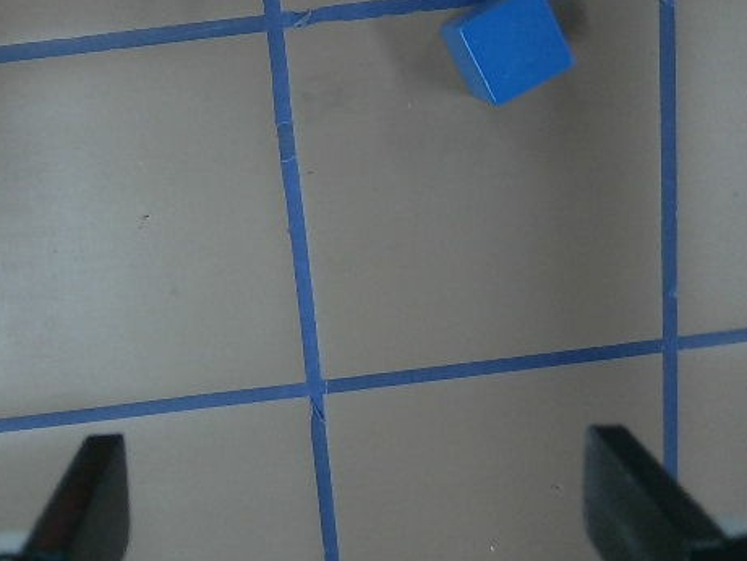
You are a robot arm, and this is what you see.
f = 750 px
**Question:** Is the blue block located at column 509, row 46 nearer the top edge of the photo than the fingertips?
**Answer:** Yes.

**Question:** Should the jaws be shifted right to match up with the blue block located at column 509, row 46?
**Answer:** Yes.

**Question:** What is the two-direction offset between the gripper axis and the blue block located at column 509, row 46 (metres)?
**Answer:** right 0.10 / up 0.10

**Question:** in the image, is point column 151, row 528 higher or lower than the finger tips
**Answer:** Lower.

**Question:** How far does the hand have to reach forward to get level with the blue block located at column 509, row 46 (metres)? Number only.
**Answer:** 0.26

